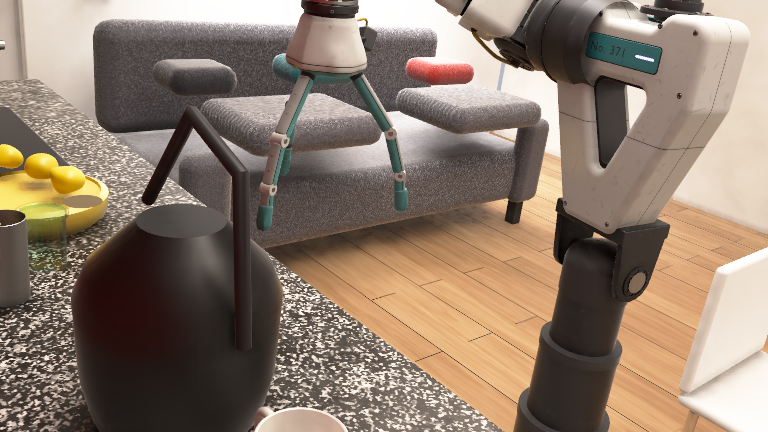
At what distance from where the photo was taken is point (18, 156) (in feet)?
4.12

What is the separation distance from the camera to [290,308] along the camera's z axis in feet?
3.43

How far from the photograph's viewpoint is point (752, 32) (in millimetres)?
4245

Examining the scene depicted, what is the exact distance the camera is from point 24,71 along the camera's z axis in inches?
133.97

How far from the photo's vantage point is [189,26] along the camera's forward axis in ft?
10.84

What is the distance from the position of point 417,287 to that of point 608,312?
2.16 m

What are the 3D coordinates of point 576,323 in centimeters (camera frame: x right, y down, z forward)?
(27.7, 15.4, 102.2)

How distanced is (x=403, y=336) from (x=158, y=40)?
1725 mm

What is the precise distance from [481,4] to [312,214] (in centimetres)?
207.6

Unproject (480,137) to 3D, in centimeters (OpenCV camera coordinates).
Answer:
(53.5, -43.5, 394.3)

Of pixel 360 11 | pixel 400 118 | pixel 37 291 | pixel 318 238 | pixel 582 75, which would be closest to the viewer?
pixel 582 75

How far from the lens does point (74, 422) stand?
76.6cm

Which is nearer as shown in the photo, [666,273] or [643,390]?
[643,390]

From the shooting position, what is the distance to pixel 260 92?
11.918 ft

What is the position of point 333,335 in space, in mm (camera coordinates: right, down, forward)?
(-70, 166, 989)

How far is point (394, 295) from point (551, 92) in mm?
2960

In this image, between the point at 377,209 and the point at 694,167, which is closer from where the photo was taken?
the point at 377,209

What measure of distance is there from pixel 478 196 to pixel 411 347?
1.23 metres

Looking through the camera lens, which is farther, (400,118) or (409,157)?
(400,118)

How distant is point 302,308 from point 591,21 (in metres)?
0.56

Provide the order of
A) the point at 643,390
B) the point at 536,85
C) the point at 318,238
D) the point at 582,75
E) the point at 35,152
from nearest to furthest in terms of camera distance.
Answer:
1. the point at 582,75
2. the point at 35,152
3. the point at 643,390
4. the point at 318,238
5. the point at 536,85

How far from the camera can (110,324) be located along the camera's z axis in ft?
2.18

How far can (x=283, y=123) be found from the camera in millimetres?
718
